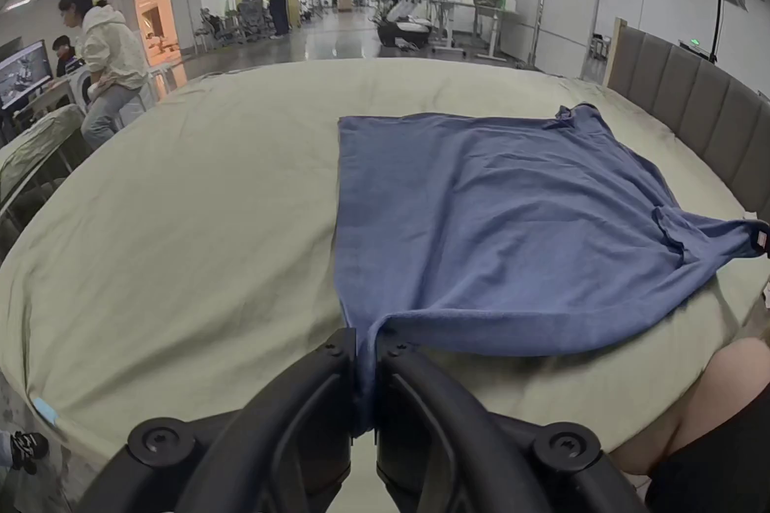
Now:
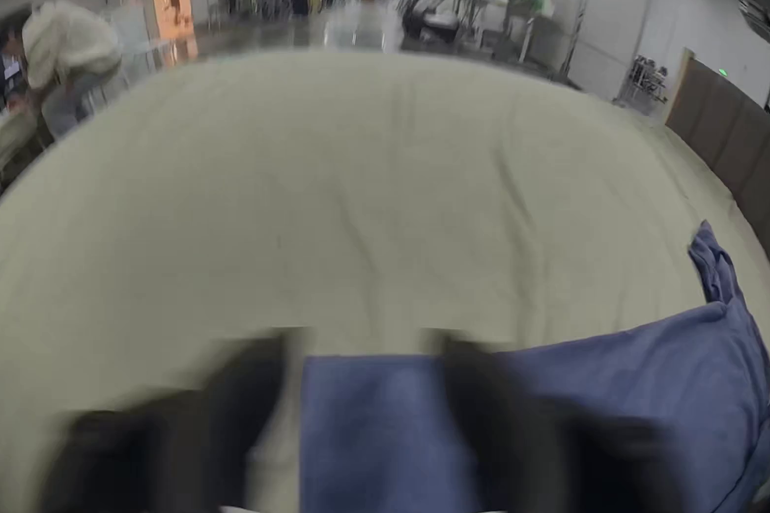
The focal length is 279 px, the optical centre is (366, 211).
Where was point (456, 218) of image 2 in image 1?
[389, 131]
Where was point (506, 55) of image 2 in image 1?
[476, 52]
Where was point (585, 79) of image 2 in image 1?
[549, 64]
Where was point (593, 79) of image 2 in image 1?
[557, 63]
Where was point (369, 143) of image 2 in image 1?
[347, 109]
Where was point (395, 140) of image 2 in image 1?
[361, 107]
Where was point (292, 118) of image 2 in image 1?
[301, 103]
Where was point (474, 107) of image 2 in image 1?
[413, 88]
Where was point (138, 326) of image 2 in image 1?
[240, 178]
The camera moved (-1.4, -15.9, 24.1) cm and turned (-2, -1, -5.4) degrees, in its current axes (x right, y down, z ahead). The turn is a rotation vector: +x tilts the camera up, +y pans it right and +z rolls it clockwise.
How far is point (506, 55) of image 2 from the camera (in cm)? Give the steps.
Same point in image 1: (476, 52)
Lens distortion: too large to triangulate
Depth: about 307.0 cm
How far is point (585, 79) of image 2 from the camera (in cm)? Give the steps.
Same point in image 1: (549, 64)
Lens distortion: too large to triangulate
Depth: about 219.3 cm
